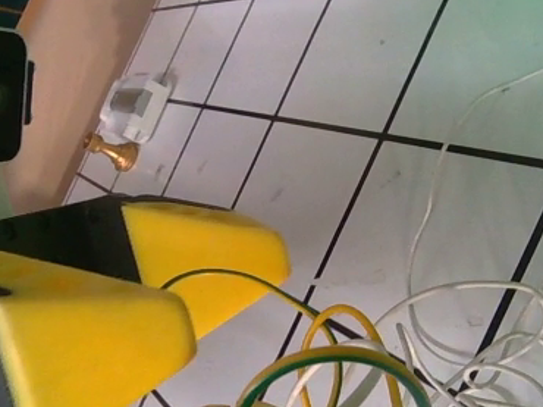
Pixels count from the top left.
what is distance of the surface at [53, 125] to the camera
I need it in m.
Roughly 0.677 m from the viewpoint.

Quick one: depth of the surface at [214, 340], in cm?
That's 35.4 cm.

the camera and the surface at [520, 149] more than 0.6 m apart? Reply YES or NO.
NO

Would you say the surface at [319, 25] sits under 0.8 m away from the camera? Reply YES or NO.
YES

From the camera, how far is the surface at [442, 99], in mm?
Maybe 297 mm.

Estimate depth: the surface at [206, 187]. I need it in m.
Around 0.425 m.

